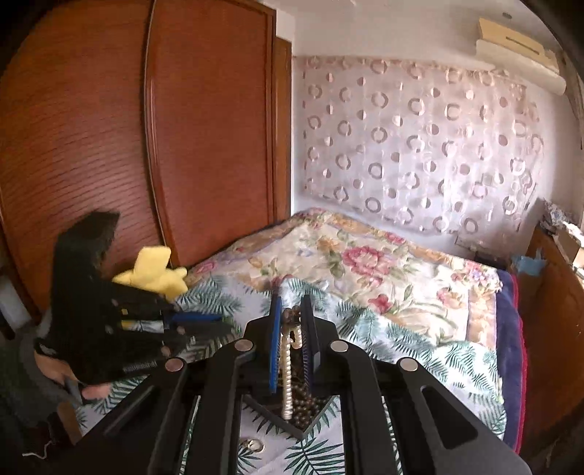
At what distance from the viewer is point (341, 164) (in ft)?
6.471

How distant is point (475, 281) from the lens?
85.9 centimetres

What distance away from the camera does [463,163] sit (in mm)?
1303

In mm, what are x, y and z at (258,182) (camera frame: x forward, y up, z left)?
(1258, 368, 189)

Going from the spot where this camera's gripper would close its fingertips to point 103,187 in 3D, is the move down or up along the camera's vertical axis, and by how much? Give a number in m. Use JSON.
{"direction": "up", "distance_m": 0.254}

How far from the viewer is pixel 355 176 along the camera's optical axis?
1939 mm

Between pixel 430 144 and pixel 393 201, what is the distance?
0.619 metres

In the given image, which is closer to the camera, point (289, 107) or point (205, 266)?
point (205, 266)

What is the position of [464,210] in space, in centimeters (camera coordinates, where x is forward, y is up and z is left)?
(144.3, 29.8, -143.8)

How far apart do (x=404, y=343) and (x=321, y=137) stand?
1.918 meters

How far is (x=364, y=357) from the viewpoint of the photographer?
0.072 m

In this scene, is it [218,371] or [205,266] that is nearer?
[218,371]

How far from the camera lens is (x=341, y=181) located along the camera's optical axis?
2.046m

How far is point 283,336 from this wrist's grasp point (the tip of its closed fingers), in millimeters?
18

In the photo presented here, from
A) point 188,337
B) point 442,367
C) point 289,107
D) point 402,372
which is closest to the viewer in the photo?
point 402,372

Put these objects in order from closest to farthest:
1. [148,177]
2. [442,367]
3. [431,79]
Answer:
[442,367] → [148,177] → [431,79]

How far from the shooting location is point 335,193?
214.0cm

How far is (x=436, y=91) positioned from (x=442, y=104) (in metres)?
0.120

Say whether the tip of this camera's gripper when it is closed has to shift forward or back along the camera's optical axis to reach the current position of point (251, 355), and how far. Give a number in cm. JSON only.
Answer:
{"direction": "back", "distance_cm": 5.5}

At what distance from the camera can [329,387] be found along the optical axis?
66 millimetres

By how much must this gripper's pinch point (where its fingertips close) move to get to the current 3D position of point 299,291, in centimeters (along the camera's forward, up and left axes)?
(68.0, -12.8, -2.9)

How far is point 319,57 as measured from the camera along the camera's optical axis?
1.568m

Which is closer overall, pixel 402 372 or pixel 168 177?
pixel 402 372

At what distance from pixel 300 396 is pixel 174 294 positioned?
22.14 inches

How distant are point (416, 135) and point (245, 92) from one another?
53.46 inches

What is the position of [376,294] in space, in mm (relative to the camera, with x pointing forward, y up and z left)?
(847, -192, -343)

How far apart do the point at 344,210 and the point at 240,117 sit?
1440mm
